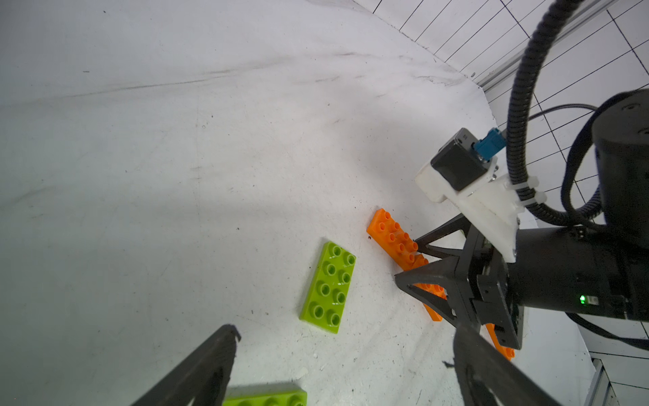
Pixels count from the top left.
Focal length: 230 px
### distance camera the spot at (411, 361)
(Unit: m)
0.222

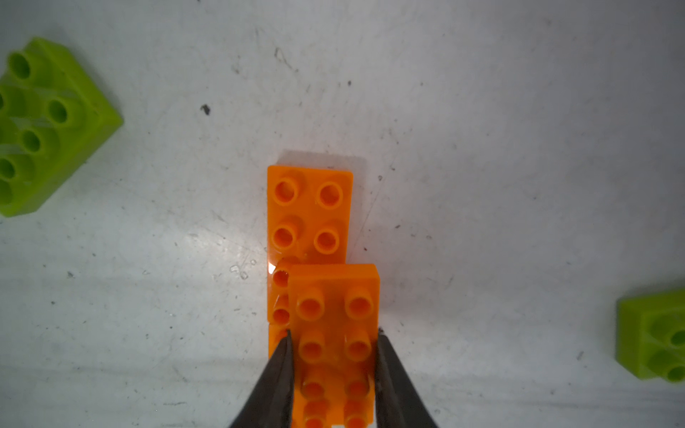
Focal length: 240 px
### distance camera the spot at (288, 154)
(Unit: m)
0.096

